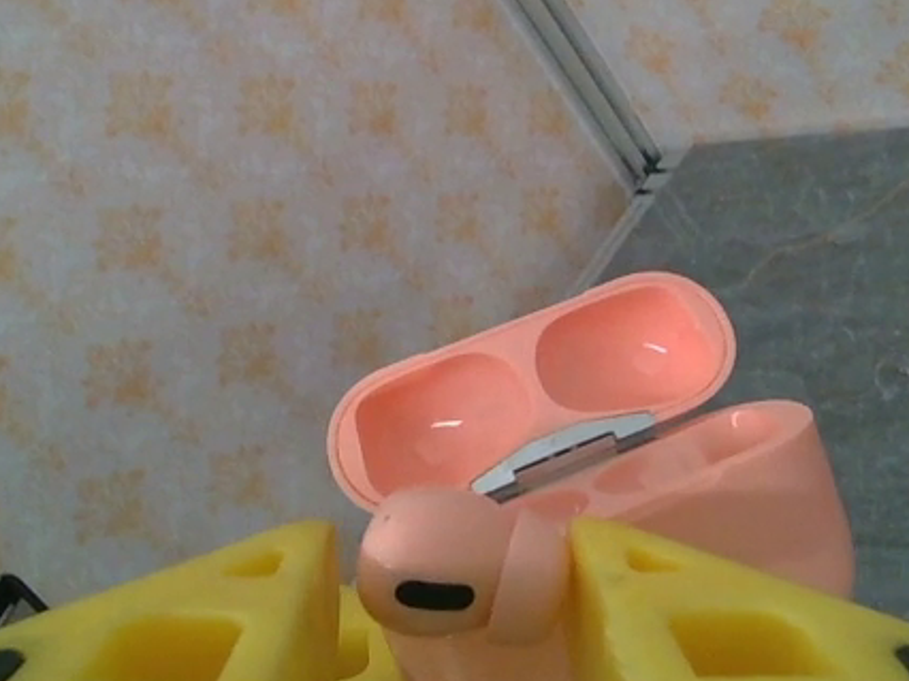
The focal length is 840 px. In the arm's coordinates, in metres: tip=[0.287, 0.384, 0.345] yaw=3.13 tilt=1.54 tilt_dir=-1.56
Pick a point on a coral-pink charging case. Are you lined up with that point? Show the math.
Coral-pink charging case: at (732, 481)
Going straight down, the gripper lands at: (453, 558)
Error right in the picture ≈ 0.029 m
Error up in the picture ≈ 0.009 m
Picture right, in the arm's axes = (cos(yaw), sin(yaw)) = (cos(3.13), sin(3.13)) = (-1.000, 0.012)
Picture up, in the arm's axes = (-sin(yaw), cos(yaw)) = (-0.012, -1.000)
Move = error right * picture right + error up * picture up = 0.029 * (-1.000, 0.012) + 0.009 * (-0.012, -1.000) = (-0.029, -0.009) m
Target = tip + move = (0.287, 0.384) + (-0.029, -0.009) = (0.258, 0.375) m
Length of the move = sqrt((-0.029)^2 + (-0.009)^2) = 0.030 m
Lined up (within 0.02 m)? 0.030 >= 0.02, so no
